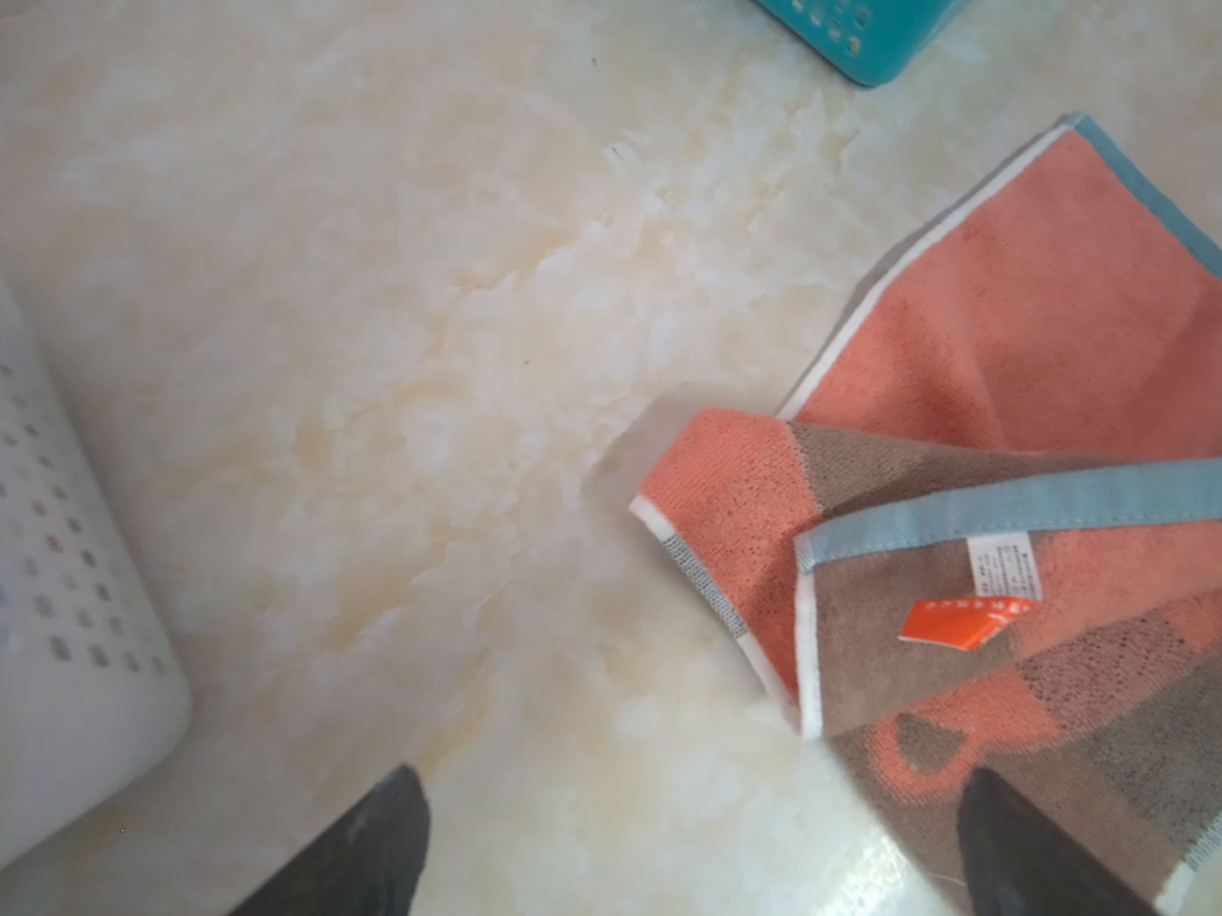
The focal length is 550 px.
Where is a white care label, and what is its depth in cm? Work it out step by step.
Pixel: (997, 554)
Endpoints: (973, 573), (1035, 563)
Apparent span = √((1035 − 973)² + (573 − 563)²) = 63 px
Actual span ≈ 1.7 cm
Distance from the camera = focal length × actual span / apparent span = 550 × 1.7 / 63 = 14.8 cm
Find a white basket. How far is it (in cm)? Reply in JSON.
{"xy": [59, 703], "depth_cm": 11.9}
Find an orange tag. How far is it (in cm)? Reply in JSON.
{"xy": [965, 622], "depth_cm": 15.3}
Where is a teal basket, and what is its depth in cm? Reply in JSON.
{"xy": [867, 35], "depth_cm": 23.4}
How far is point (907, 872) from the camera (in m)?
0.188
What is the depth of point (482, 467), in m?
0.204
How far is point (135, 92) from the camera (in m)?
0.225
